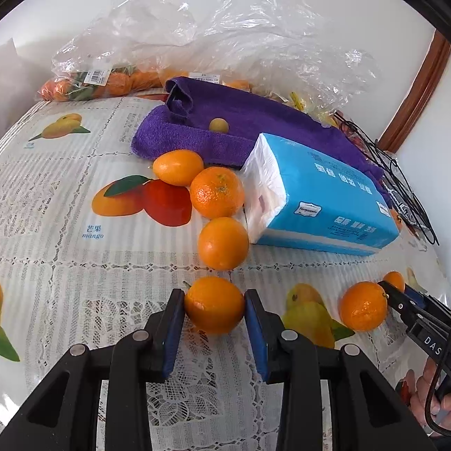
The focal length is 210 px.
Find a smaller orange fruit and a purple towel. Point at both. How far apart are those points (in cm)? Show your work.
Smaller orange fruit: pixel (214, 304), depth ~ 10.2 cm
Purple towel: pixel (233, 107), depth ~ 31.1 cm
Offset across the image ~ 26.1 cm
Depth offset = 31.1 - 10.2 = 20.9 cm
Distance = sqrt(offset across the image**2 + depth offset**2) = sqrt(26.1**2 + 20.9**2) = 33.4 cm
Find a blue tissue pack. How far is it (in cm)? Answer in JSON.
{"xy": [305, 199], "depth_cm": 12.5}
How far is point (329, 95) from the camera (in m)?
0.25
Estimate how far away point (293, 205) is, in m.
0.12
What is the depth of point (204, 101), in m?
0.30
